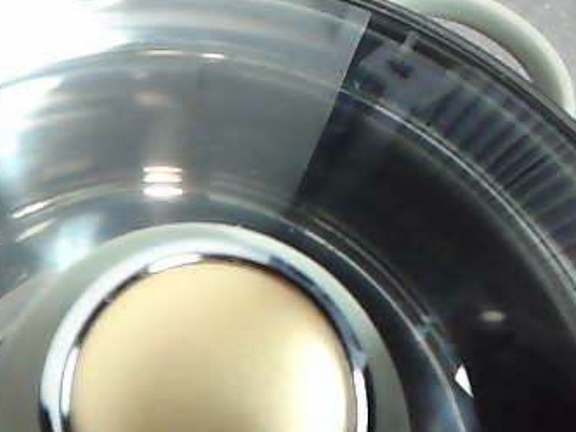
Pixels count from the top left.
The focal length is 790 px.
How far left or right should I steer the arm to line up with the knob at (209, 408)? -> Right: 2 millimeters
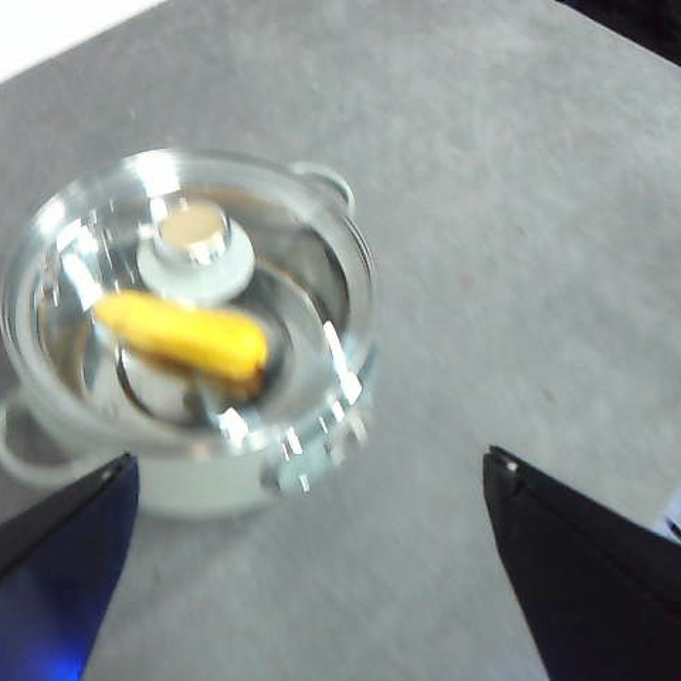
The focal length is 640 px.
How far left or right should I steer the arm to line up with the yellow corn at (185, 334)? -> Left: 94 millimeters
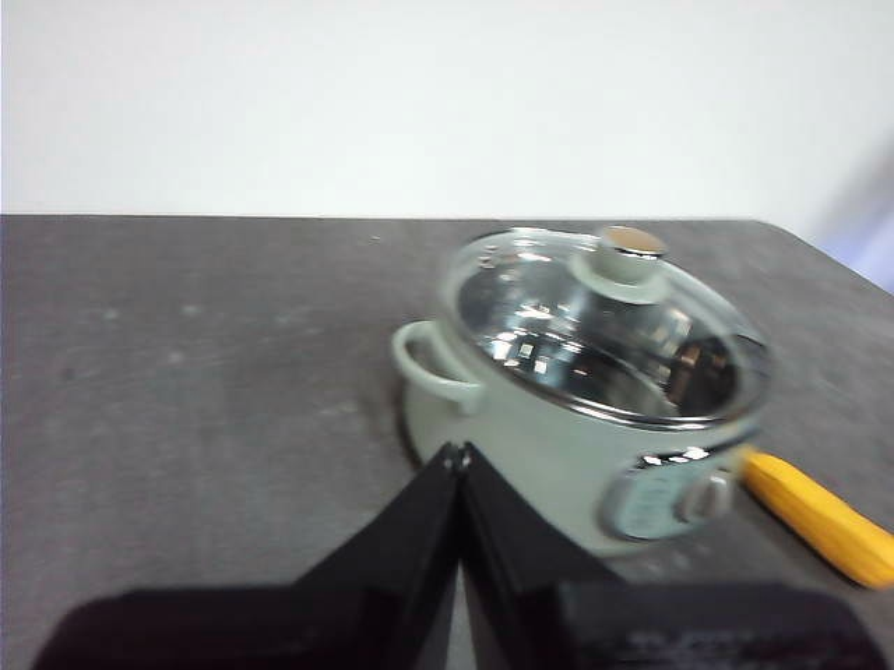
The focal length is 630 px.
How far left or right should I steer the arm to line up with the pot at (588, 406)? -> Right: 73 millimeters
